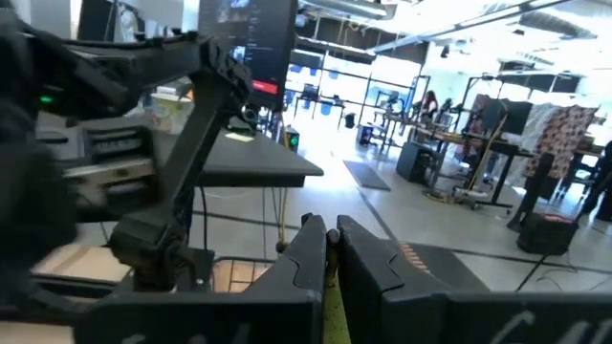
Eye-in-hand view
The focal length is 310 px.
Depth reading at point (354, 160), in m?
approximately 5.2 metres

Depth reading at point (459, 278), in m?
approximately 2.4 metres

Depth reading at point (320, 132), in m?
approximately 5.2 metres

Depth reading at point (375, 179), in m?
approximately 4.6 metres

